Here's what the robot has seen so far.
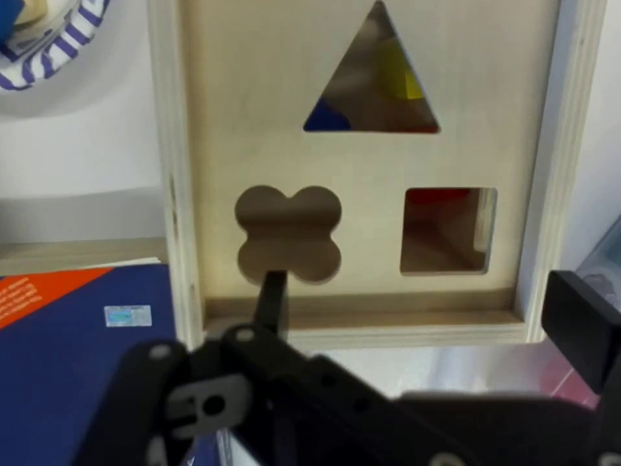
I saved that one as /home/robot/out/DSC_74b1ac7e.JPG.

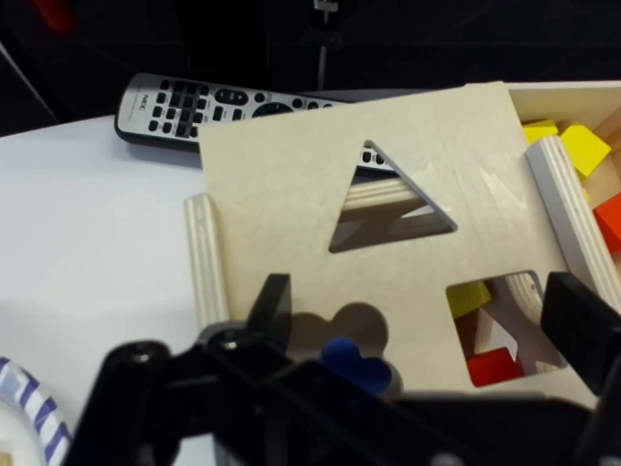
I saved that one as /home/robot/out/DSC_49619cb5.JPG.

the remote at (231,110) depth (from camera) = 12.3 inches
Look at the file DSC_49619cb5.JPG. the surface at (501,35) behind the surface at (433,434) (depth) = 42.7 inches
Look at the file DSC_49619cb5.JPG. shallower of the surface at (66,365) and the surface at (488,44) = The surface at (66,365)
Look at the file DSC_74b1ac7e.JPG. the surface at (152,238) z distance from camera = 12.1 inches
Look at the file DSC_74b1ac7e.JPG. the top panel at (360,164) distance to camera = 6.5 inches
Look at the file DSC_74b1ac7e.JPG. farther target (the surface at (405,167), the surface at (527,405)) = The surface at (405,167)
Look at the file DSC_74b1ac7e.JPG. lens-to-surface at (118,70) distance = 10.9 inches
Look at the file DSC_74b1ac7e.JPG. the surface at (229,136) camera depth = 6.2 inches
